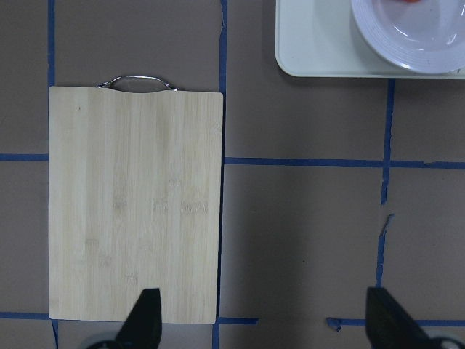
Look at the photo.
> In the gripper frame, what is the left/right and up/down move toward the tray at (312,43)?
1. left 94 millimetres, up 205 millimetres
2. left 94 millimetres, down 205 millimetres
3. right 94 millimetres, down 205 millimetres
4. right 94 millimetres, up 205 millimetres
4
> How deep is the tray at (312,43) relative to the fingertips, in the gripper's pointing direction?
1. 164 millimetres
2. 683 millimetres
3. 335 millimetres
3
